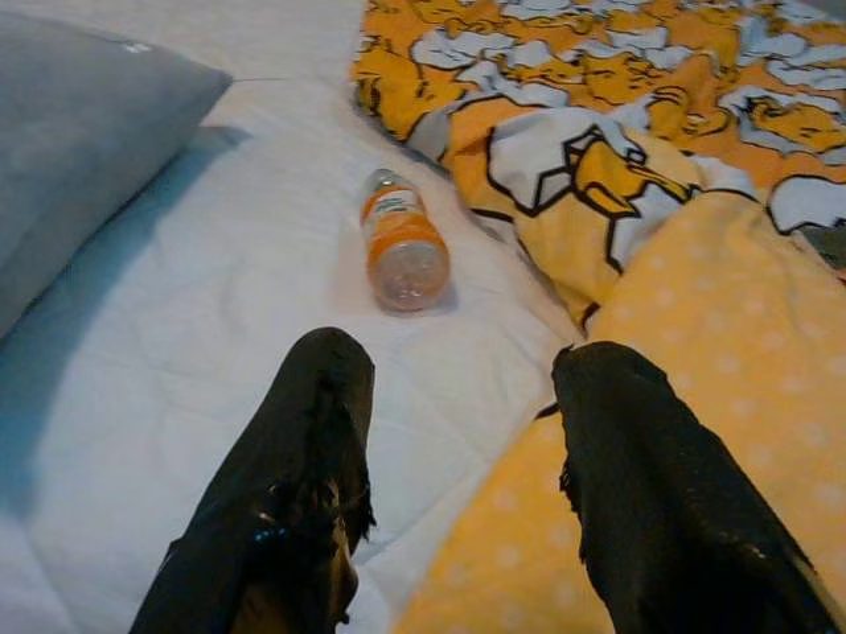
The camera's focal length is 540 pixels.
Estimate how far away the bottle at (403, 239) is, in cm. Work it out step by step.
Actual size ~ 5.3 cm
Opposite edges: (365, 244), (440, 235)
Size in pixels = sqrt((440 - 365)**2 + (244 - 235)**2) = 76 px
Distance = focal length * actual size / size in pixels = 540 * 5.3 / 76 = 37.7 cm
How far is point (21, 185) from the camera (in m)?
0.314
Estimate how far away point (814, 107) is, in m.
0.648
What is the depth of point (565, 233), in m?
0.383
